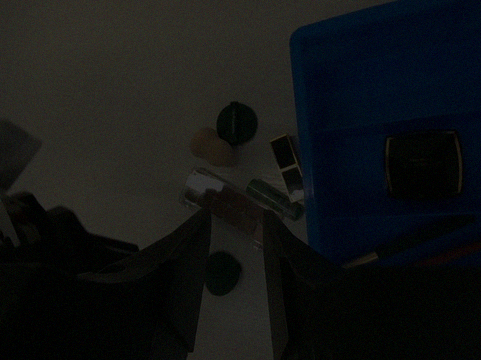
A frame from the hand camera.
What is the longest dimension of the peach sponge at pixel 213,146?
0.056 m
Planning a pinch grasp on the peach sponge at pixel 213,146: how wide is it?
0.033 m
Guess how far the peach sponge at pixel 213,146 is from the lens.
0.343 m
